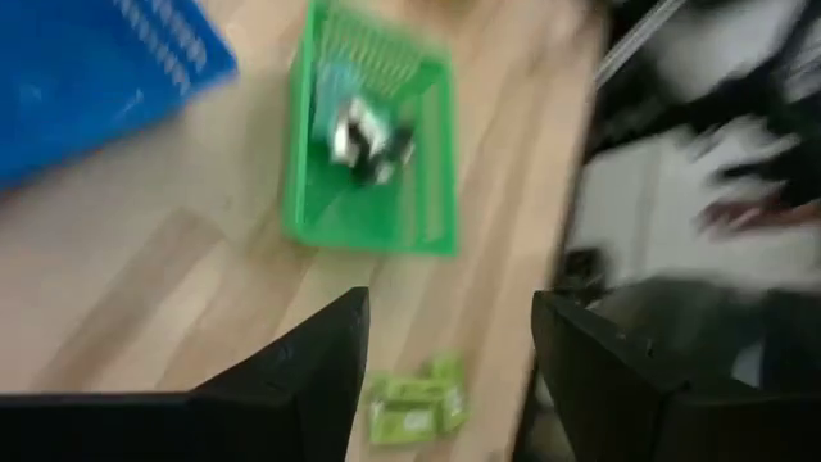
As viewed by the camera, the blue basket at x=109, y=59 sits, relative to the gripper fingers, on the left.
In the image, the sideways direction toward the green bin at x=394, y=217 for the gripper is left.
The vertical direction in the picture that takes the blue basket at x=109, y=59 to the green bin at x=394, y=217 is down.
